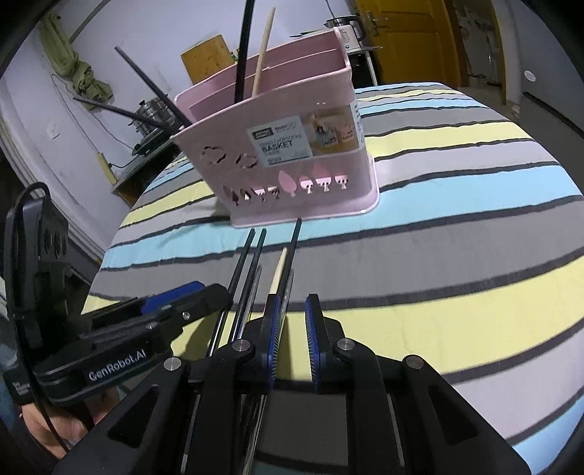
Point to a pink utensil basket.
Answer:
x=288, y=157
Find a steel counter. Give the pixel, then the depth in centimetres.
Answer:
not in the image
